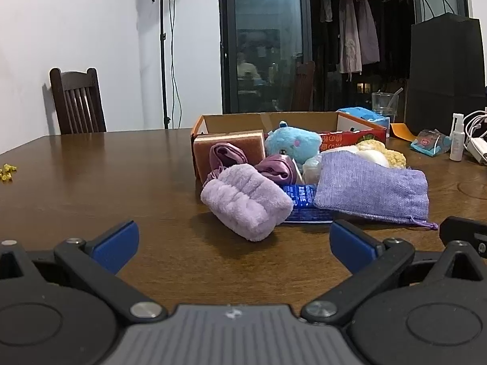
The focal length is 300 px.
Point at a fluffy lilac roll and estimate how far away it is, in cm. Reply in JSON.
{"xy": [247, 202], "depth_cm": 27.8}
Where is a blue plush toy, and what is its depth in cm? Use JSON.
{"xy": [291, 142], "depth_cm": 40.7}
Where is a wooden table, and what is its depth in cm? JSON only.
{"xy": [108, 170], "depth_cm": 51.9}
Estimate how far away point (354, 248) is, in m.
0.112
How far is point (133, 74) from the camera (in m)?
1.878
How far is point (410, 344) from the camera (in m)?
0.042
